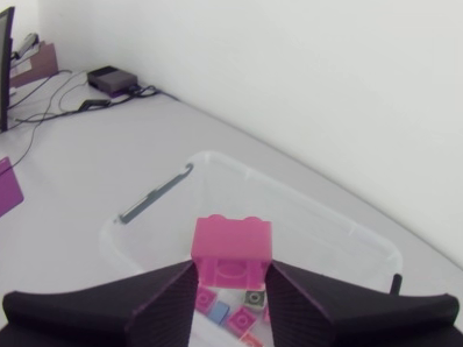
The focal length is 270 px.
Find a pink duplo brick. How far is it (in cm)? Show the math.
Location: (230, 248)
Edge pixels: (192, 248), (271, 255)
Size in pixels = sqrt((271 - 192)**2 + (255 - 248)**2) = 79 px
Actual size ~ 3.1 cm
Distance = focal length * actual size / size in pixels = 270 * 3.1 / 79 = 10.6 cm
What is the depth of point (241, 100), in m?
0.673
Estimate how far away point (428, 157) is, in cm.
42.3
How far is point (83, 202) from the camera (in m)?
0.480
